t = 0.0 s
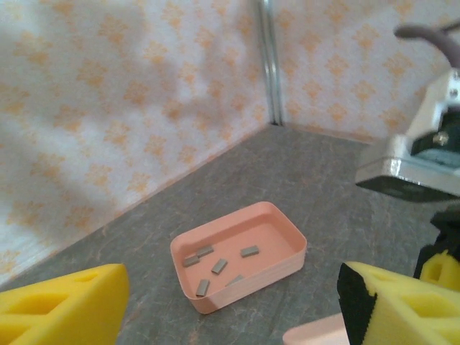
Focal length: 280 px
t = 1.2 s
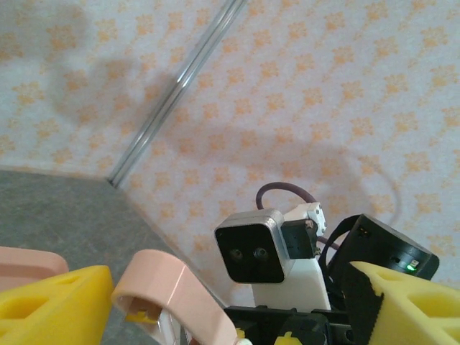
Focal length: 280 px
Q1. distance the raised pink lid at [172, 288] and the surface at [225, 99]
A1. Approximately 0.751 m

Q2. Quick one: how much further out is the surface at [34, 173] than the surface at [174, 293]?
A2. Approximately 0.534 m

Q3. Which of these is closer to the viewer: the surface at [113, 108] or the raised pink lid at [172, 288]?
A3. The raised pink lid at [172, 288]

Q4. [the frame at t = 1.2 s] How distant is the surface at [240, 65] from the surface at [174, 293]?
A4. Approximately 0.780 m

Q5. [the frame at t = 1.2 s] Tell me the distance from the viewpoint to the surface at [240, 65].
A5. Approximately 0.788 m

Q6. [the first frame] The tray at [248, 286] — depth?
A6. Approximately 0.371 m

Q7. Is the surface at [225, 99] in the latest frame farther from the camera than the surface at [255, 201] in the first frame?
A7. Yes

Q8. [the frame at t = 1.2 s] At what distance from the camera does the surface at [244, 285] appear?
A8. Approximately 0.732 m

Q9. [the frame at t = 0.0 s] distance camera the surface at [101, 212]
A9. Approximately 0.610 m

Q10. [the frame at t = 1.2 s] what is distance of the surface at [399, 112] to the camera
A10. Approximately 0.639 m

